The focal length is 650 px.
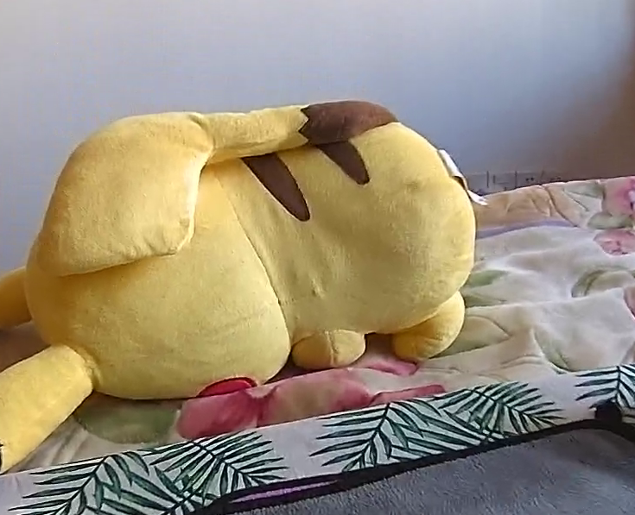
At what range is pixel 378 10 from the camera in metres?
1.456

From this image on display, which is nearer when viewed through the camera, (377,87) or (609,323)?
(609,323)

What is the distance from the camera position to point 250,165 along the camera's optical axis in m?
0.527

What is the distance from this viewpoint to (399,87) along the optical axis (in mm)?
1530

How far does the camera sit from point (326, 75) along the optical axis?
1.488 m

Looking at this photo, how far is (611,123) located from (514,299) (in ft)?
4.139

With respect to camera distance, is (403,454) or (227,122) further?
(227,122)

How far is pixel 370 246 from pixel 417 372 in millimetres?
115

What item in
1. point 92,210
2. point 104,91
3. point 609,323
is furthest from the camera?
point 104,91

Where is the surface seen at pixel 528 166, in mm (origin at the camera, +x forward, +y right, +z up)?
(1653, 556, 259)

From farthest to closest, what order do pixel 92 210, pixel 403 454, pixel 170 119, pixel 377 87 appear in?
pixel 377 87 → pixel 170 119 → pixel 92 210 → pixel 403 454

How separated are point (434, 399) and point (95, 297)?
25.7cm

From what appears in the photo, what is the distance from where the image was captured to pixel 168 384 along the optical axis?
47.3 centimetres

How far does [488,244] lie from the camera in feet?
2.491

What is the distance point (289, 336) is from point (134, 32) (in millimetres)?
1104

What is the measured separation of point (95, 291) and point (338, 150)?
0.736 ft

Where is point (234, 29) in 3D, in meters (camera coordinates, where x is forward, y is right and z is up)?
(1.410, -0.185, 0.532)

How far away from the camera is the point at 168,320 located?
1.525 feet

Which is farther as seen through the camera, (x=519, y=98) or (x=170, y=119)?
(x=519, y=98)

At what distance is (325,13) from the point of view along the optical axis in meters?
1.438

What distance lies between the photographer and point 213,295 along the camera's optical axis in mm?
478

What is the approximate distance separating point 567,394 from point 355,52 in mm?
1199

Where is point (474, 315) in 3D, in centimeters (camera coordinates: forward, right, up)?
(60.7, 15.1, -5.3)
